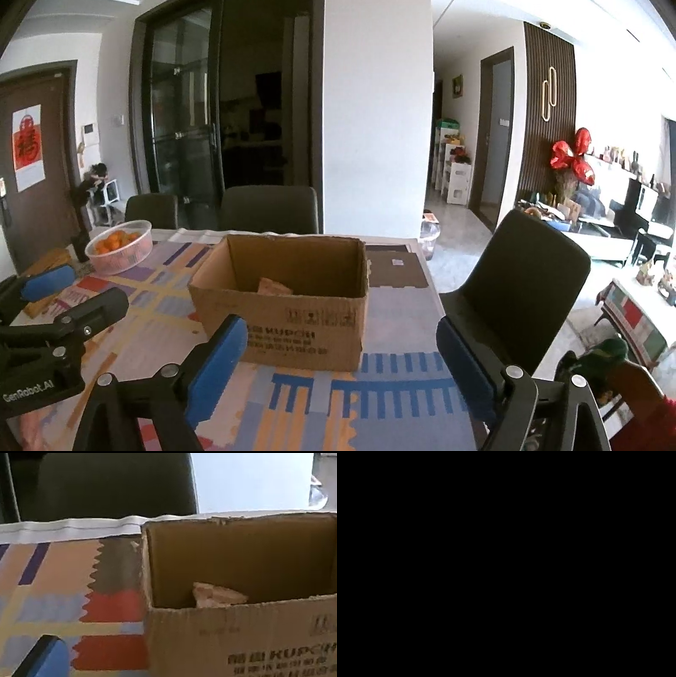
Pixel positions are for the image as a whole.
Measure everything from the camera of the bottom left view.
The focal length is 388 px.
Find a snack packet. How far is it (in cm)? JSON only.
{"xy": [217, 594], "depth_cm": 44.3}
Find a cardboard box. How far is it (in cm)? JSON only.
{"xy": [270, 616], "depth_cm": 30.0}
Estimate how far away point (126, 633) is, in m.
0.47
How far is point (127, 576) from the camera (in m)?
0.58
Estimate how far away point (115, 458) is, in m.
0.85
